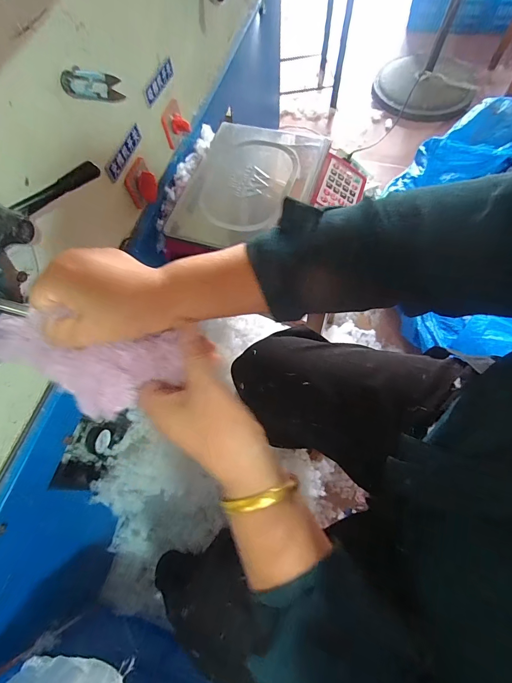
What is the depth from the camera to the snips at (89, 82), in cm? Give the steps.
Opposite edges: (59, 80), (125, 96)
True size across the line of sight ≈ 8.5 cm
Size in the image = √((125 - 59)² + (96 - 80)²) = 68 px
Focal length ≈ 340 px
Distance = focal length · true size / size in the image = 340 · 8.5 / 68 = 42.5 cm
